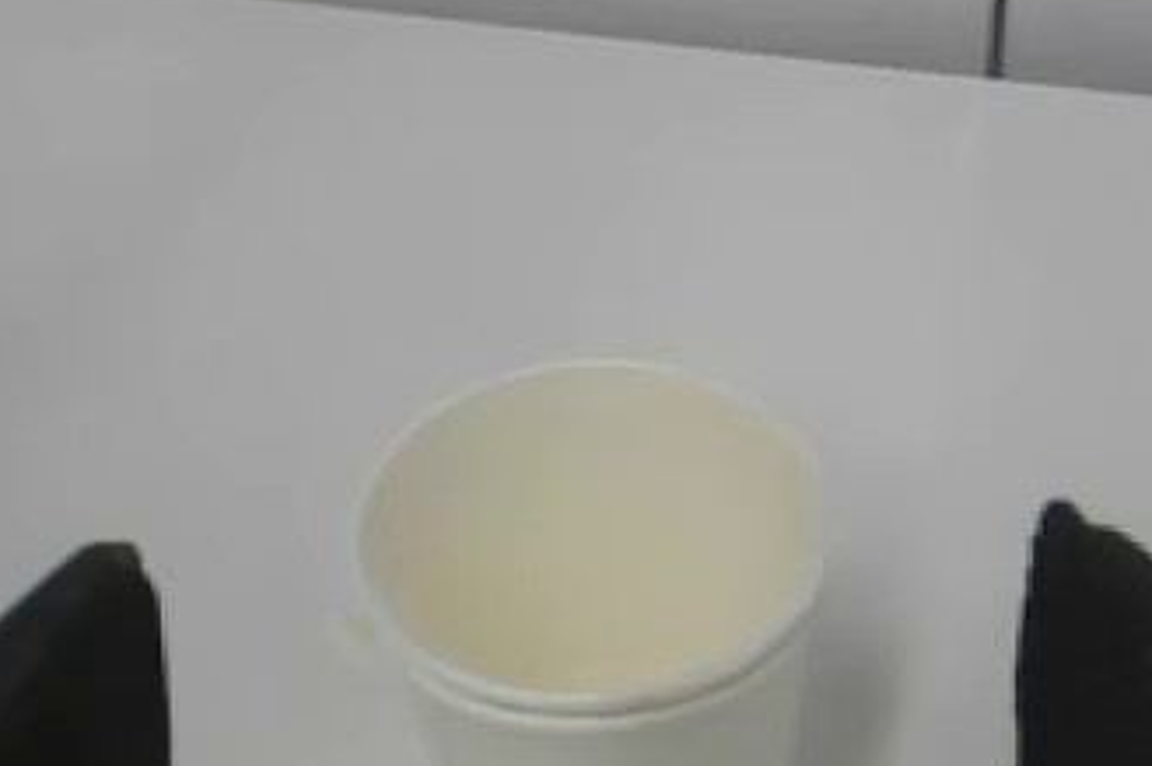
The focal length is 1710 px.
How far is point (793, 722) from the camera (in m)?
0.279
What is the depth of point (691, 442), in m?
0.290
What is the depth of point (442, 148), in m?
0.512
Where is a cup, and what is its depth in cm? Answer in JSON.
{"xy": [586, 533], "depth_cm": 29.9}
